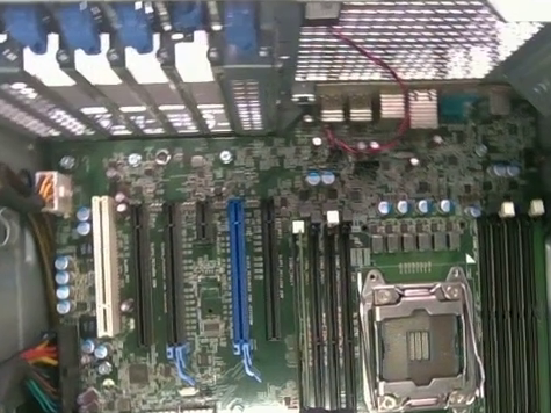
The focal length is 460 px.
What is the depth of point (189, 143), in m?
0.300
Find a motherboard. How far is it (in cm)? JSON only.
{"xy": [247, 282], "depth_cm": 30.1}
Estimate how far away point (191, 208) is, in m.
0.299
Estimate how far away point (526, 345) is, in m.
0.312
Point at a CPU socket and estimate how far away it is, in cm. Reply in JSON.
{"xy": [422, 364], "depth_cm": 30.6}
